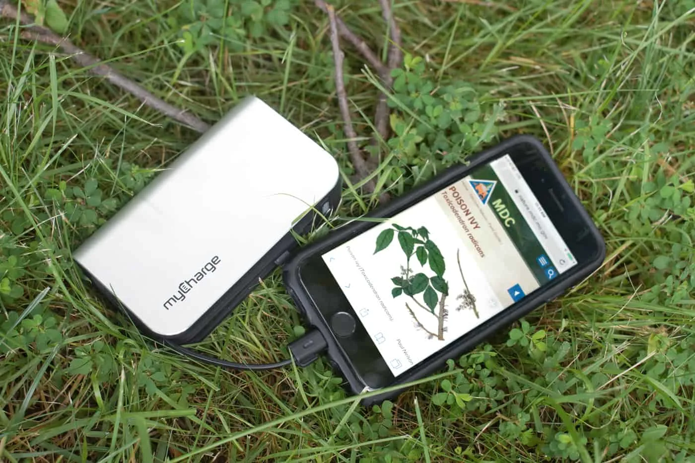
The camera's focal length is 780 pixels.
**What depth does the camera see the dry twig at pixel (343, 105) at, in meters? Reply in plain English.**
The dry twig at pixel (343, 105) lies at roughly 0.399 meters from the camera.

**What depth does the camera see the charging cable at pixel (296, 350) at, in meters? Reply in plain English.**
The charging cable at pixel (296, 350) lies at roughly 0.365 meters from the camera.

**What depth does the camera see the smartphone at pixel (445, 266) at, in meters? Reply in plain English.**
The smartphone at pixel (445, 266) lies at roughly 0.378 meters from the camera.

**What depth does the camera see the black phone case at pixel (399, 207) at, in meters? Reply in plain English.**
The black phone case at pixel (399, 207) lies at roughly 0.382 meters from the camera.

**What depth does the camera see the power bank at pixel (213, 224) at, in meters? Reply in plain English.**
The power bank at pixel (213, 224) lies at roughly 0.359 meters from the camera.

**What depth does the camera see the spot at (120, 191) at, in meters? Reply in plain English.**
The spot at (120, 191) lies at roughly 0.378 meters from the camera.

